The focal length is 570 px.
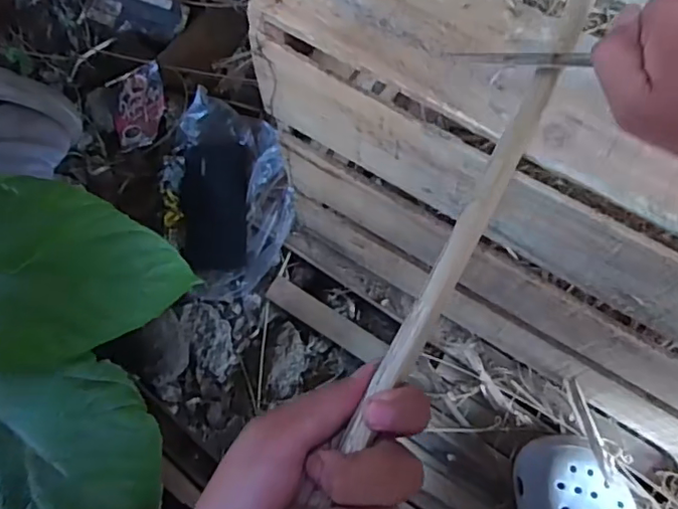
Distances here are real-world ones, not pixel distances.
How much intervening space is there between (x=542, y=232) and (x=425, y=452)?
0.340m

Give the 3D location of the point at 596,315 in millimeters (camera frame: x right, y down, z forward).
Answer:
(194, 46, 433)

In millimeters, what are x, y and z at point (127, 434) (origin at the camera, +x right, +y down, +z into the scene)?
(-154, 130, 416)

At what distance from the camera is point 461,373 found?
2.114ft

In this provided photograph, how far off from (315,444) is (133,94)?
2.114 feet

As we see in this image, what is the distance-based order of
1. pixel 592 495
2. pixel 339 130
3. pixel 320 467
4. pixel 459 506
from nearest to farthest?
pixel 320 467 < pixel 339 130 < pixel 592 495 < pixel 459 506

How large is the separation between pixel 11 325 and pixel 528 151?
12.81 inches

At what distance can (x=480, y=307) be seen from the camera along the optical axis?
1.855 feet

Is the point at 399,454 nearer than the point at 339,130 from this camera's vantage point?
Yes

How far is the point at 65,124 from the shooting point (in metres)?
0.711

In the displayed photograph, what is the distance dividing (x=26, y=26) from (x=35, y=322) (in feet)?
2.039

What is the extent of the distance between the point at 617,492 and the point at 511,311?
0.761ft

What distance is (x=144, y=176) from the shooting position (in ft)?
2.424

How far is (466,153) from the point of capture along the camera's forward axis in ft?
1.167

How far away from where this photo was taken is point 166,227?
71.2 centimetres

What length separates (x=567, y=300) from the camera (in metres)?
0.439

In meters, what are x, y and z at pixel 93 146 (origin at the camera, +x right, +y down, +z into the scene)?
(-0.327, -0.144, 0.760)

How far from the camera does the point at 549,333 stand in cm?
51.3

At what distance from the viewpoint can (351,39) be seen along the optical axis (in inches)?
14.07

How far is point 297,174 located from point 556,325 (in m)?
0.271

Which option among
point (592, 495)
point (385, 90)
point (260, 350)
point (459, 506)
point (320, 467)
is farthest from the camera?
point (260, 350)

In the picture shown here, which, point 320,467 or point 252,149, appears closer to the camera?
point 320,467

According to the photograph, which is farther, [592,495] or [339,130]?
[592,495]
